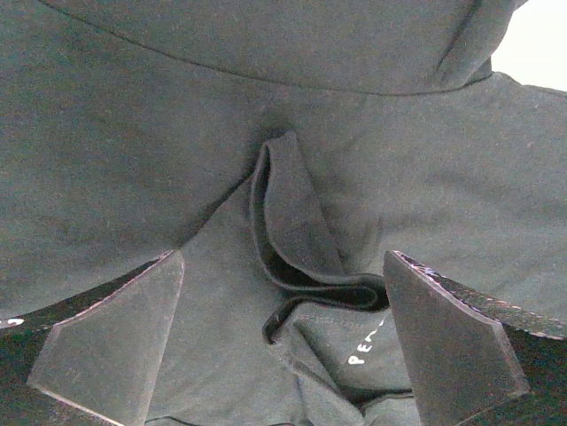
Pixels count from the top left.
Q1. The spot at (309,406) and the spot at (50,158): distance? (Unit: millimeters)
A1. 197

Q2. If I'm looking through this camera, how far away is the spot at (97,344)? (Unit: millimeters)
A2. 83

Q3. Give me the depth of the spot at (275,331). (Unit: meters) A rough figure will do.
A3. 0.16

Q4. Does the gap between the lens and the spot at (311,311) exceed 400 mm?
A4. No.

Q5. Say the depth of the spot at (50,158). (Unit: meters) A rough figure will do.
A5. 0.14

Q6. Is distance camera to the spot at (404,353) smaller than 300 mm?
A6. Yes.

